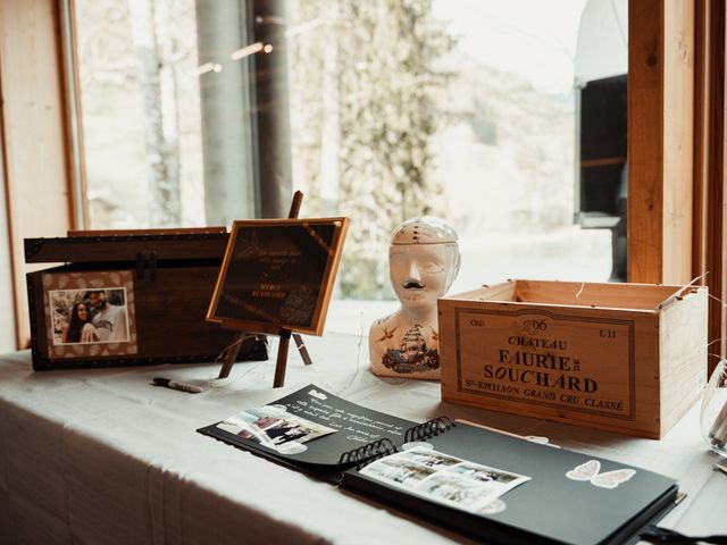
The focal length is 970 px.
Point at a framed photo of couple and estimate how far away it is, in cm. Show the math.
Location: (90, 313)
Edges: (43, 303), (135, 325)
Apparent size = √((135 − 43)² + (325 − 303)²) = 95 px
Real size ≈ 18.2 cm
Depth = focal length × real size / apparent size = 970 × 18.2 / 95 = 185.8 cm
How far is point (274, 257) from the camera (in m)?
1.778
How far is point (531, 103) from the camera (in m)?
2.433
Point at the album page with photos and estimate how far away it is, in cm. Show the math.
Location: (314, 432)
Edges: (200, 429), (414, 425)
Apparent size = √((414 − 200)² + (429 − 425)²) = 214 px
Real size ≈ 31.6 cm
Depth = focal length × real size / apparent size = 970 × 31.6 / 214 = 143.2 cm
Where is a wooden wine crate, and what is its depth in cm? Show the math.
Location: (577, 351)
Edges: (441, 344), (704, 358)
Apparent size = √((704 − 441)² + (358 − 344)²) = 263 px
Real size ≈ 39.3 cm
Depth = focal length × real size / apparent size = 970 × 39.3 / 263 = 144.9 cm
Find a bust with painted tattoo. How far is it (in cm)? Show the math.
Location: (417, 299)
Edges: (399, 376), (432, 216)
Apparent size = √((432 − 399)² + (376 − 216)²) = 163 px
Real size ≈ 28.2 cm
Depth = focal length × real size / apparent size = 970 × 28.2 / 163 = 167.8 cm
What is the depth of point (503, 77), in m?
2.484
